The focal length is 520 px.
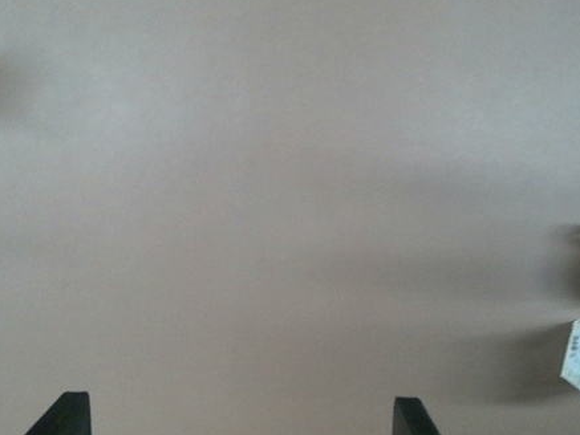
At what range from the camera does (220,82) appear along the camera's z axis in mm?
534

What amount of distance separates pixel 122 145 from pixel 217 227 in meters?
0.132

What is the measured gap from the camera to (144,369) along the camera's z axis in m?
0.578

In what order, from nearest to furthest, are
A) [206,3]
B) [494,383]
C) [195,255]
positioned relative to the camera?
[206,3] → [195,255] → [494,383]

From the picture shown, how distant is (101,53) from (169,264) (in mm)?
231

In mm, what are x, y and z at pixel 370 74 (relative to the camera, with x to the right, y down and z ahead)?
(84, -149, 543)

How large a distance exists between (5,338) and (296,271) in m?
0.336

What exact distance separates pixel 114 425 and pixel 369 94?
18.60 inches

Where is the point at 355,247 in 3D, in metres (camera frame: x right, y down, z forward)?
(0.071, 0.033, 0.571)

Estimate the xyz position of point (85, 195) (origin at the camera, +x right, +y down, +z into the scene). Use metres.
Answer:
(-0.219, -0.023, 0.543)

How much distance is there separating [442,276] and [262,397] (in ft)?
0.819

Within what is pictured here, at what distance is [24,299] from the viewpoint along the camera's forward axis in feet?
1.826

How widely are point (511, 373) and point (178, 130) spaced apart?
474 millimetres

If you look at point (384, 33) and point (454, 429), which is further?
point (454, 429)

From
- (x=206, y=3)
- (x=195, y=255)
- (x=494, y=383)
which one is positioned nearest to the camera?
(x=206, y=3)

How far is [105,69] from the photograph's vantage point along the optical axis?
0.525m

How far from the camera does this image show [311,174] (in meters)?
0.556

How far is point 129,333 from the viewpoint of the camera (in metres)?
0.570

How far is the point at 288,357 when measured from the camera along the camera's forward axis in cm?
58.7

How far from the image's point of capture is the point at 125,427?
589 mm

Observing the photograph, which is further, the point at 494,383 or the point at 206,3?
the point at 494,383

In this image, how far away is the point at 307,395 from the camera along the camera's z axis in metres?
0.596

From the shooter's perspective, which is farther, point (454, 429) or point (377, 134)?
point (454, 429)
